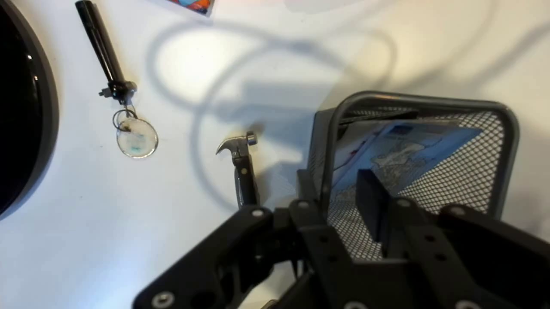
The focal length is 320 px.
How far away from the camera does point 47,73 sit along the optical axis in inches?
9.00

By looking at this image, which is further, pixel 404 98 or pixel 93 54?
pixel 93 54

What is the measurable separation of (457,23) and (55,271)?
0.394 m

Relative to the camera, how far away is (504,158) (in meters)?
0.159

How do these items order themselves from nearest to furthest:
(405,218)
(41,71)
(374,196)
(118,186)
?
1. (405,218)
2. (374,196)
3. (41,71)
4. (118,186)

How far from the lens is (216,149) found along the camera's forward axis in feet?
0.848

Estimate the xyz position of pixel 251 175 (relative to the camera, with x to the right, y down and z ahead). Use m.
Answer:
(-0.020, 0.016, 0.253)

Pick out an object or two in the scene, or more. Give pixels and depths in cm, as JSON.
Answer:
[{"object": "black keychain stick", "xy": [100, 47], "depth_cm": 22.5}]

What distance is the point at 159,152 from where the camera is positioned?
0.838ft

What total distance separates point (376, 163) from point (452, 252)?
0.106m

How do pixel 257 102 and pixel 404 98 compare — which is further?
pixel 257 102

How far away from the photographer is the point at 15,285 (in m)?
0.273

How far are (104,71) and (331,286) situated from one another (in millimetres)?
228

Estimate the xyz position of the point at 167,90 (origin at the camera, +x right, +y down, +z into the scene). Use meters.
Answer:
(-0.085, -0.051, 0.245)

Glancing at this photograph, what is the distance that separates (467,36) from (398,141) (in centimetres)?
14.5

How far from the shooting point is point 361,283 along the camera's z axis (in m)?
0.078

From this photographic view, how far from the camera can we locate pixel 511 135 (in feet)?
0.509

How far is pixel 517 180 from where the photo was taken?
0.943ft
